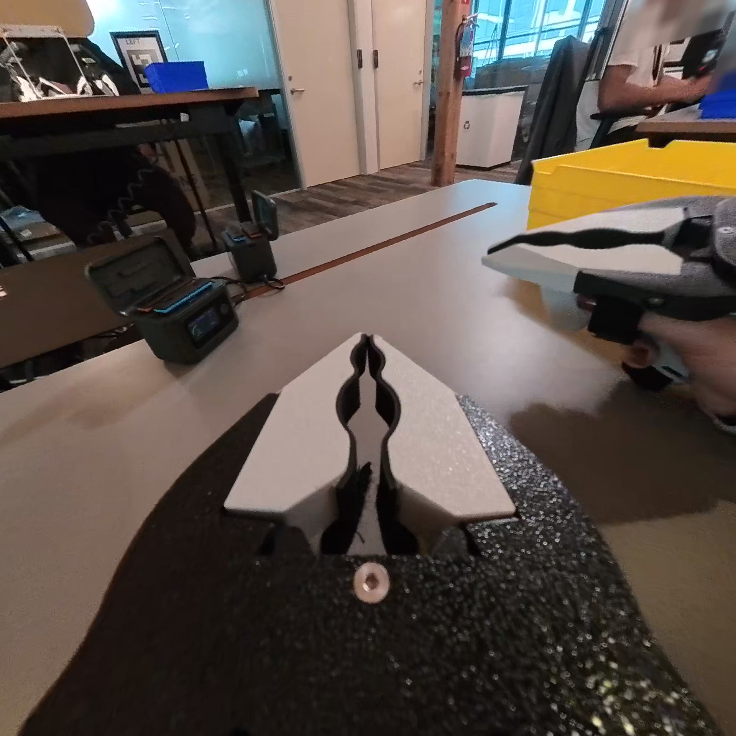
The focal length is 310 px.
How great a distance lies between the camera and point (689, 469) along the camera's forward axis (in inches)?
6.92

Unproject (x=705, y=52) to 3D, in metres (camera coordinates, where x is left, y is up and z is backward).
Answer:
(-1.897, 1.777, -1.738)

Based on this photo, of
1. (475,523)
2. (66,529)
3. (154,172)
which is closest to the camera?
(475,523)

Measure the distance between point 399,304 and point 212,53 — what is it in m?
3.933

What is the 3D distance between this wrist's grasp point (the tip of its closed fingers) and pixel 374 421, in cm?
8.4

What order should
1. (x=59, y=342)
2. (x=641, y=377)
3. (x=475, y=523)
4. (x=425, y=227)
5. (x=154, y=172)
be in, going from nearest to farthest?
(x=475, y=523), (x=641, y=377), (x=59, y=342), (x=425, y=227), (x=154, y=172)

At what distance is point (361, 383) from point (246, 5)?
4253 millimetres

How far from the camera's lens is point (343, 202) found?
3186mm

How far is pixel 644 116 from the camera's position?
1.533 metres

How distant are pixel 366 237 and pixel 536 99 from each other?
5070 millimetres

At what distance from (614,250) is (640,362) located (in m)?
0.079

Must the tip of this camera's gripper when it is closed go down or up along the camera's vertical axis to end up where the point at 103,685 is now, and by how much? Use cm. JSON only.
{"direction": "down", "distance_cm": 5.6}

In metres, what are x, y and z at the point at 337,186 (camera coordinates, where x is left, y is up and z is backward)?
(0.375, 2.232, -3.796)

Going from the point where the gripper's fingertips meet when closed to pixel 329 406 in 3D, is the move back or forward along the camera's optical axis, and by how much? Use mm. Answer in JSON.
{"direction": "back", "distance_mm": 61}

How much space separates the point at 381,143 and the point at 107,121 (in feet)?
12.569

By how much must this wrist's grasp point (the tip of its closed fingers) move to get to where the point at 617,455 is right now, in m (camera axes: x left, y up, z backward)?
(-0.150, -0.068, -0.033)

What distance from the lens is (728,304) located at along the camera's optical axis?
134 millimetres

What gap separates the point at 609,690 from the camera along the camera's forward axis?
0.040 m

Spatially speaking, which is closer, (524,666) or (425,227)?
(524,666)

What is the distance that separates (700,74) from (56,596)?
9.834 feet

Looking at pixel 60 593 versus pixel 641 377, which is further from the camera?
pixel 641 377

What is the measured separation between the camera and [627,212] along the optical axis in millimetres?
184

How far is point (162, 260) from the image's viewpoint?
0.934 feet

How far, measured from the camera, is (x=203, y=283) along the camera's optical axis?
27.8 cm

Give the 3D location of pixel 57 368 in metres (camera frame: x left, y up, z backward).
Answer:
(0.336, -0.001, -0.334)

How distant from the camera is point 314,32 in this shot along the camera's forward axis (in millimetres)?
3137

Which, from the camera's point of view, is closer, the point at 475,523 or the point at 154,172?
the point at 475,523
